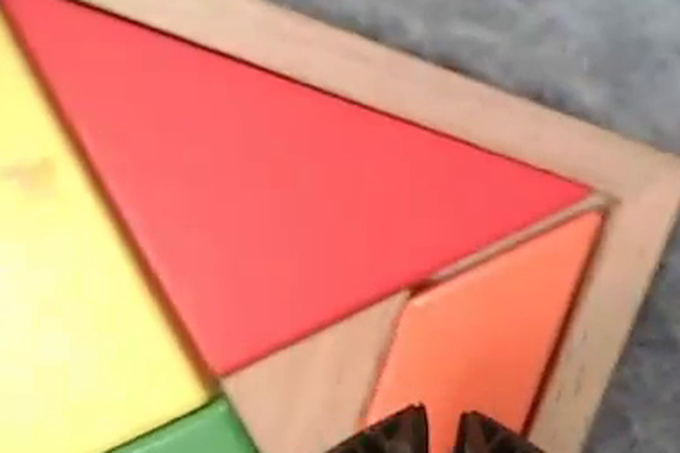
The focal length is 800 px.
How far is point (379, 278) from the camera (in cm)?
13.1
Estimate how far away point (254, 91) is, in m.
0.125
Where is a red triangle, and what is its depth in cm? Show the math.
Pixel: (279, 205)
Edge pixels: (199, 347), (295, 82)
Size in the image = sqrt((295 - 199)**2 + (347 - 82)**2) = 282 px
True size ~ 4.5 cm
Depth = focal length * true size / size in the image = 800 * 4.5 / 282 = 12.8 cm
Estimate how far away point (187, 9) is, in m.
0.122
